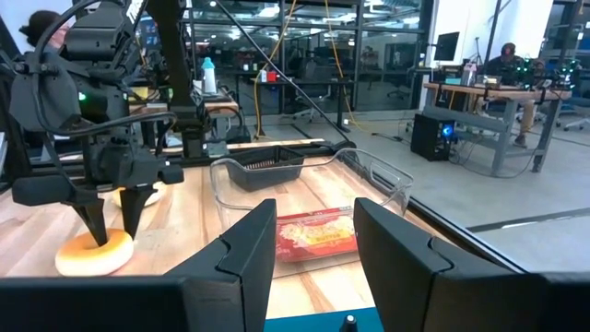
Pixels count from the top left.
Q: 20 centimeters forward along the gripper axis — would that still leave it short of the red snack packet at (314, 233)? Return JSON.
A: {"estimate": true}
